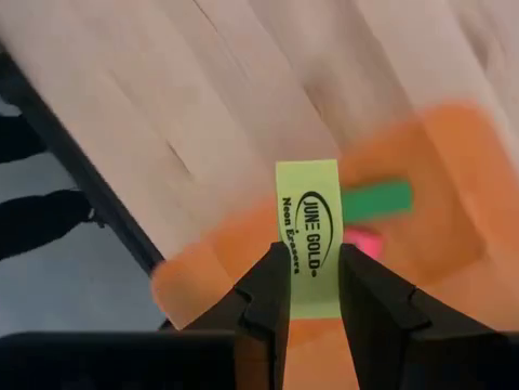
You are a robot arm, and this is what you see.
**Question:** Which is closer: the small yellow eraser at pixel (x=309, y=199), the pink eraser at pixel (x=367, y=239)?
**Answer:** the small yellow eraser

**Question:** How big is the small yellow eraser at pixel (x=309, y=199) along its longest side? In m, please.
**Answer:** about 0.046m

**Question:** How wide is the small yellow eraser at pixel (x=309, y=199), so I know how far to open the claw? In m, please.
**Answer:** about 0.017m

